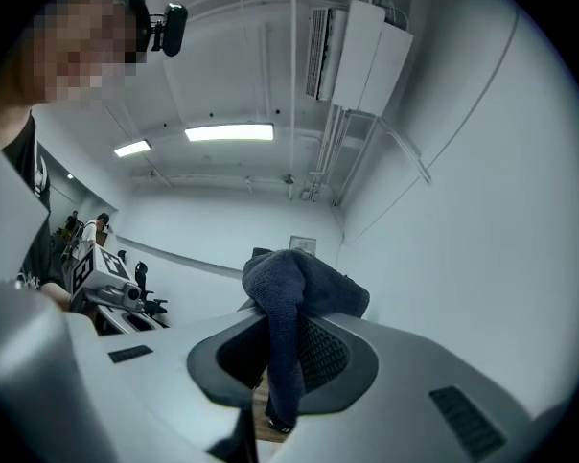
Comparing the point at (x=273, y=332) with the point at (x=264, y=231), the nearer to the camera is the point at (x=273, y=332).
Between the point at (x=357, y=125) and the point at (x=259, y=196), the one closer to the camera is the point at (x=357, y=125).
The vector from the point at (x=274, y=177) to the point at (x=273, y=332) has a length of 2.64 m.
